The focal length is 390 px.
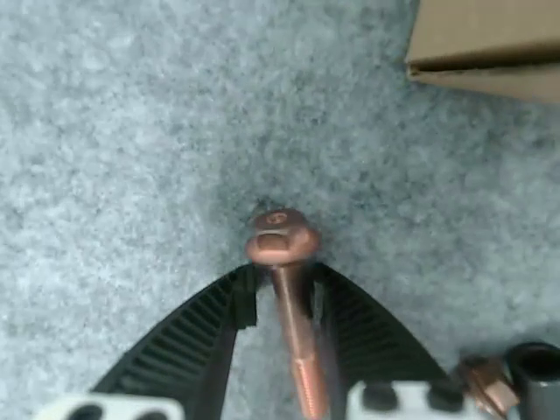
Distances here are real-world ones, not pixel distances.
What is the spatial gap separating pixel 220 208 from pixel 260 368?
0.058 meters

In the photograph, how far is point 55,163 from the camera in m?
0.109

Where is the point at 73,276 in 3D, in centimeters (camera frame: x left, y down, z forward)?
(6.2, 2.0, 12.0)

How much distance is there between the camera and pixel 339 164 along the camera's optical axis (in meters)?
0.112

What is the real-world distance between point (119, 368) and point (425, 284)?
9.1cm

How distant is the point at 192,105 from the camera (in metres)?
0.105

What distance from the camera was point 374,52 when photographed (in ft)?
0.336

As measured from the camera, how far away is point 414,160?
0.112 m

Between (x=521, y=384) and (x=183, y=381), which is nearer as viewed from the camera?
(x=183, y=381)

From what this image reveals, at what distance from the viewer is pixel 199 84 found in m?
0.104

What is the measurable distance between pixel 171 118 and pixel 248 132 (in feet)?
0.068

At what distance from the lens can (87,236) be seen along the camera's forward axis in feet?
0.381

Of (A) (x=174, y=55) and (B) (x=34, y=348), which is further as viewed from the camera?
(B) (x=34, y=348)

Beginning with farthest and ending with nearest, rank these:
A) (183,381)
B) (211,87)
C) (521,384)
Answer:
(521,384) → (211,87) → (183,381)

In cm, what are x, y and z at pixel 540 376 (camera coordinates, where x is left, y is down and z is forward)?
(-8.1, 5.2, 12.3)

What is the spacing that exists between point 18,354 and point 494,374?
153 millimetres

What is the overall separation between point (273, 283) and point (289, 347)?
0.86 inches

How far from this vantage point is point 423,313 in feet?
0.423

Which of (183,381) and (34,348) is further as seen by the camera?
(34,348)

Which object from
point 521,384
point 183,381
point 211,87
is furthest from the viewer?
point 521,384

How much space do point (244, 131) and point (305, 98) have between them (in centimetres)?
1.9

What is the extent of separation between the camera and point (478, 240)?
121 millimetres

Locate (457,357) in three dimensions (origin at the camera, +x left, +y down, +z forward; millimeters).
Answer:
(-61, 50, 135)
